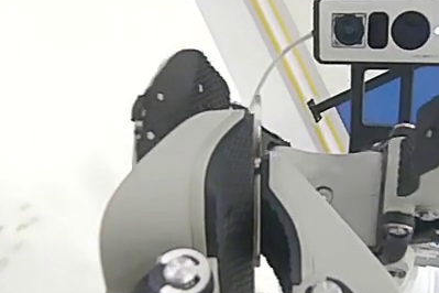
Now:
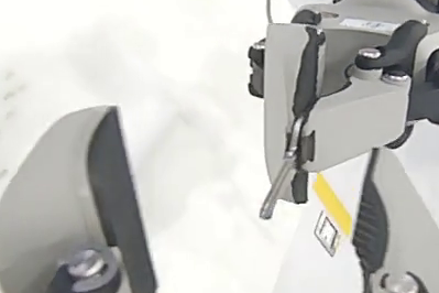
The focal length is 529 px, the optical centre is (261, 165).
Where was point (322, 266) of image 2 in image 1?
out of view
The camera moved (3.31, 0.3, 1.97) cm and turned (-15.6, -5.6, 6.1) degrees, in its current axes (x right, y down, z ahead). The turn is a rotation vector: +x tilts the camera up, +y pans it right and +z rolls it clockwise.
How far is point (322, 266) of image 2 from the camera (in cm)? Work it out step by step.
In image 1: out of view, so can't triangulate
Estimated depth ≈ 205.1 cm
